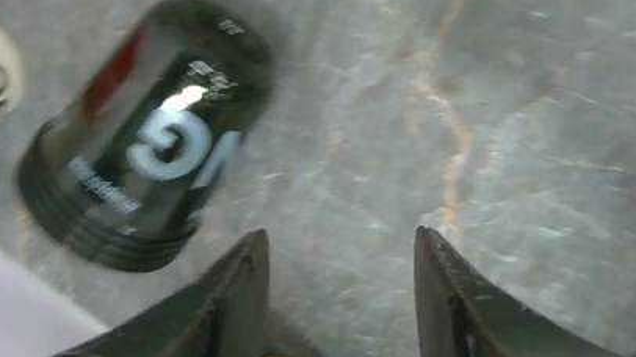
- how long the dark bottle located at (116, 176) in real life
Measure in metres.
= 0.125
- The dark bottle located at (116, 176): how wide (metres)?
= 0.067
